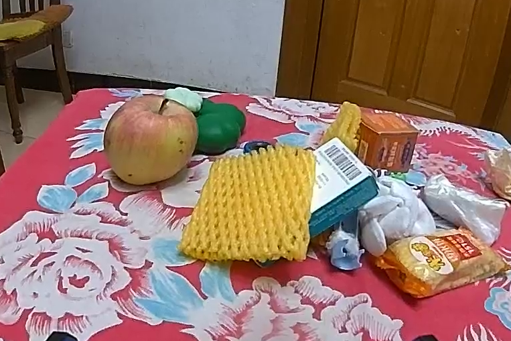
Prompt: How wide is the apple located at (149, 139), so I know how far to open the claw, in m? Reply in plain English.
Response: The breadth of the apple located at (149, 139) is about 0.072 meters.

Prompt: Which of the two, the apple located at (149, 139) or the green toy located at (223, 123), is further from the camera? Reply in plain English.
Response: Seen from the camera, of the apple located at (149, 139) and the green toy located at (223, 123) the further one is the green toy.

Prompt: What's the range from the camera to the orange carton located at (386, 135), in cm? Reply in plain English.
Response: Relative to the camera, the orange carton located at (386, 135) sits at a depth of 33.9 centimeters.

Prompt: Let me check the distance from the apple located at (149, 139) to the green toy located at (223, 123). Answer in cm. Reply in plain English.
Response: Taking depth into account, the apple located at (149, 139) and the green toy located at (223, 123) are 10.3 centimeters apart.

